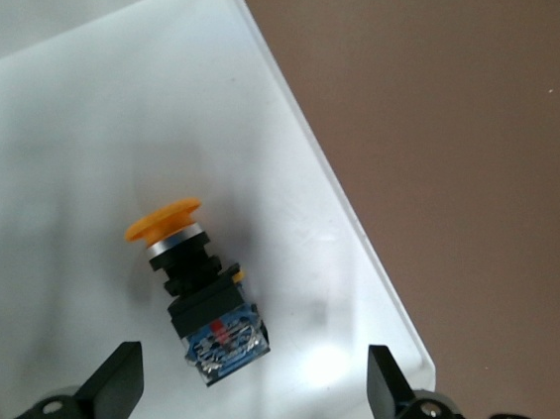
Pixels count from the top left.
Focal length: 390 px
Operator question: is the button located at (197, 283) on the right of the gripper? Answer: No.
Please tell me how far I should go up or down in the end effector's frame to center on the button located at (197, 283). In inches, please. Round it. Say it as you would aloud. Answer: Up: one inch.
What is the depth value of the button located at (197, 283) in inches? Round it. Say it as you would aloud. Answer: Seven inches.
